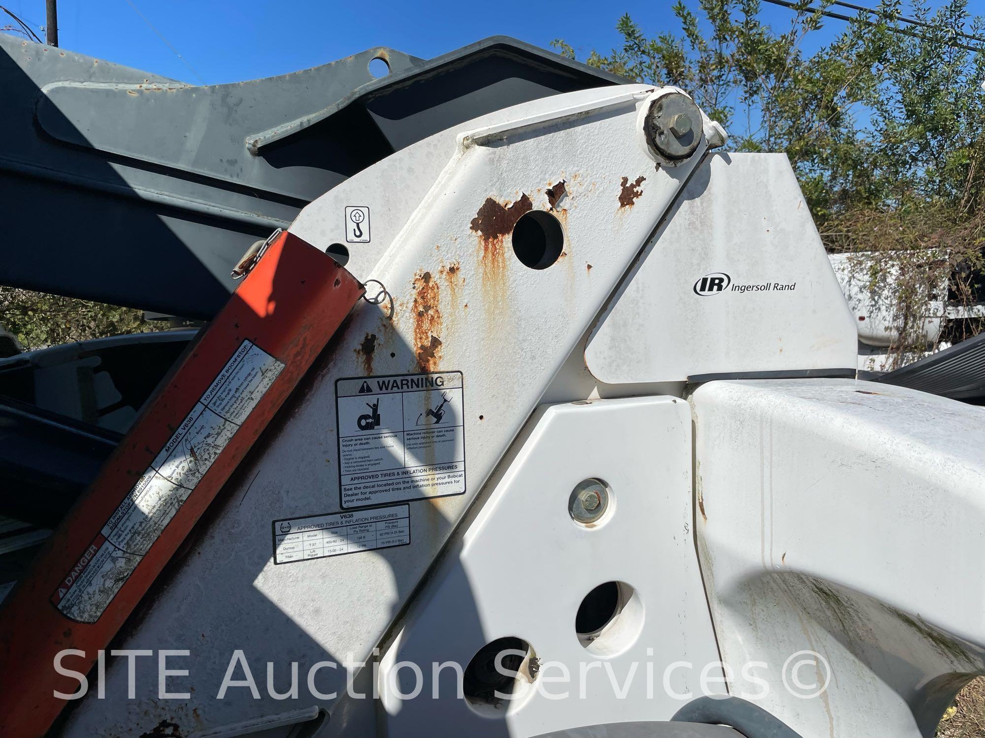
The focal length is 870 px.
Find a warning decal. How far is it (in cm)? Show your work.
Pixel: (165, 484)
Edges: (67, 616), (266, 352)
Span in the image = √((266 - 67)² + (616 - 352)²) = 331 px
True span ≈ 31.5 cm
Depth = focal length × true span / span in the image = 870 × 31.5 / 331 = 82.8 cm
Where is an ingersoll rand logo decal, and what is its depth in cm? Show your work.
Pixel: (727, 285)
Edges: (694, 284), (796, 287)
Span in the image = √((796 - 694)² + (287 - 284)²) = 102 px
True span ≈ 12.1 cm
Depth = focal length × true span / span in the image = 870 × 12.1 / 102 = 103.2 cm
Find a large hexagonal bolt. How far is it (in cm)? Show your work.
Pixel: (673, 126)
Edges: (672, 159), (673, 92)
Span in the image = √((673 - 672)² + (159 - 92)²) = 67 px
True span ≈ 7.7 cm
Depth = focal length × true span / span in the image = 870 × 7.7 / 67 = 100.0 cm
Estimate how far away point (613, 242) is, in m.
0.989
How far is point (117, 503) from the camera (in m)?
0.830
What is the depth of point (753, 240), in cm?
105.8
